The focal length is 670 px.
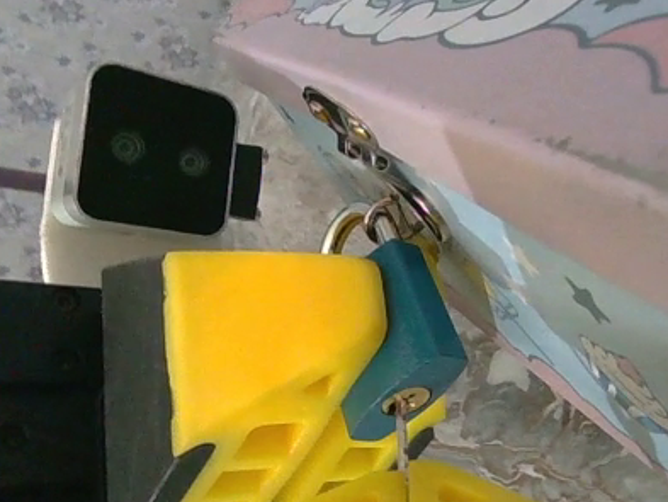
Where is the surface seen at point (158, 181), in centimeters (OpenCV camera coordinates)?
(-4.6, -1.8, 18.1)

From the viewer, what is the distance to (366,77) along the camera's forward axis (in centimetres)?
9.1

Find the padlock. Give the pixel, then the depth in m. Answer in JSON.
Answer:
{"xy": [410, 325], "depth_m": 0.103}

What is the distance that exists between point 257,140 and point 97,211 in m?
0.38

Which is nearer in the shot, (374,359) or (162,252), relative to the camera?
(374,359)

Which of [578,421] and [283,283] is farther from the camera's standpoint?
[578,421]

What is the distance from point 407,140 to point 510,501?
46mm

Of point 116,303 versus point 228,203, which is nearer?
point 116,303

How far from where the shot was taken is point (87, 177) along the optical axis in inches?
6.68

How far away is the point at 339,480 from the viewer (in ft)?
0.42

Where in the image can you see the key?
(403,450)

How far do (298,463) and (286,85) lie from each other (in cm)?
6.9

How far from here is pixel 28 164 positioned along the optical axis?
0.72 metres

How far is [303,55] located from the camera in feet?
0.38

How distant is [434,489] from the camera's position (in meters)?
0.08

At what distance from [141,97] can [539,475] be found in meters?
0.16

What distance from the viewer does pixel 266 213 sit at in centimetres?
48.8

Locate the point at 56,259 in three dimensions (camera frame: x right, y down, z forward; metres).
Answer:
(-0.072, 0.002, 0.181)

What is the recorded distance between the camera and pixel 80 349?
0.509 feet
